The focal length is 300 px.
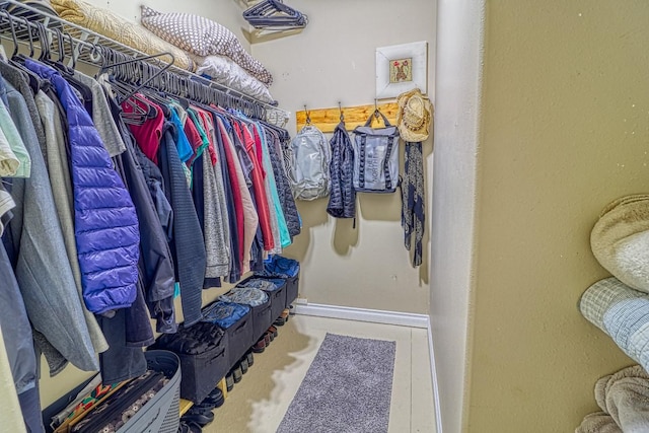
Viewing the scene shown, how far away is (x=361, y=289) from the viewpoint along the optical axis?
2.51m

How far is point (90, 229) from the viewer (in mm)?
766

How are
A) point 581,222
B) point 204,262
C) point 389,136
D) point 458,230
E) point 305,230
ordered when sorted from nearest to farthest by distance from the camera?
point 581,222, point 458,230, point 204,262, point 389,136, point 305,230

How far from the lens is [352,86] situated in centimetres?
233

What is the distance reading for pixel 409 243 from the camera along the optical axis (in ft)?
7.51

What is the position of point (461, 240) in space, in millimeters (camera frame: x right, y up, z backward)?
(398, -71, -869)

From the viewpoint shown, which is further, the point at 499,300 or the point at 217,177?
the point at 217,177

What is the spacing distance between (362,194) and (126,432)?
1.94 metres

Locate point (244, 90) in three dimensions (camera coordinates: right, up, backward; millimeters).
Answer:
(-511, 807, -1923)

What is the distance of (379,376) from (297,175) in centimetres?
151

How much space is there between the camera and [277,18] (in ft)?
7.47

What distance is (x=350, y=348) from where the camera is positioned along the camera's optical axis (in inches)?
83.3

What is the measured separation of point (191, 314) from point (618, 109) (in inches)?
52.3

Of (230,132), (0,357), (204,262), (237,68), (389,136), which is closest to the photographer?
(0,357)

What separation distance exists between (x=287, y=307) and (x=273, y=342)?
0.28 m

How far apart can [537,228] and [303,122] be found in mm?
2078

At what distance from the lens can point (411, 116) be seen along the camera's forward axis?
211cm

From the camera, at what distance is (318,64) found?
2.38 m

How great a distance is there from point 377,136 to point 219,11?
4.79 ft

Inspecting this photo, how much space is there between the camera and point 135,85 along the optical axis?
1.23m

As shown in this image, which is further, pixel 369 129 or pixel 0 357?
pixel 369 129

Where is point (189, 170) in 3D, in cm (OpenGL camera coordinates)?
(-55, 19, -123)

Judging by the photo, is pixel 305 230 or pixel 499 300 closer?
pixel 499 300
